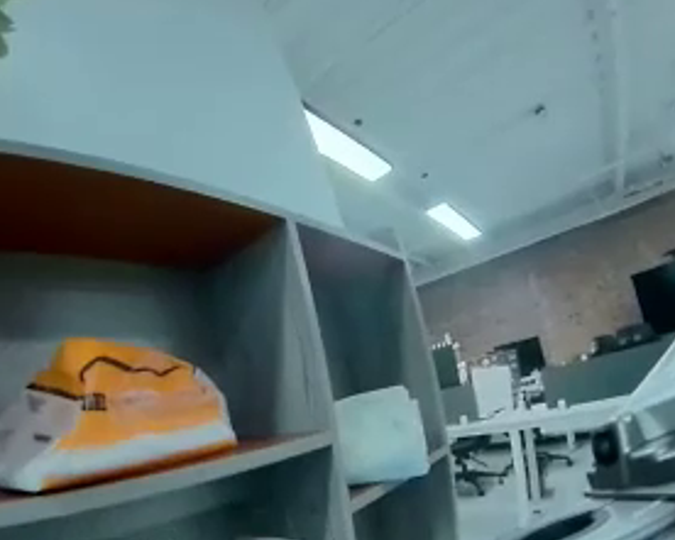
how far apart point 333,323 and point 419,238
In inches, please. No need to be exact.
168 in.

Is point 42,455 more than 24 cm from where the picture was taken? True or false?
False.

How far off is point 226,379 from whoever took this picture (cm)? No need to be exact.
38 cm.

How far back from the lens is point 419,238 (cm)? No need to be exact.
470 cm.

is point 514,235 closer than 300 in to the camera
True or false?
True.

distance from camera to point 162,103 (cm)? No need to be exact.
48 cm.

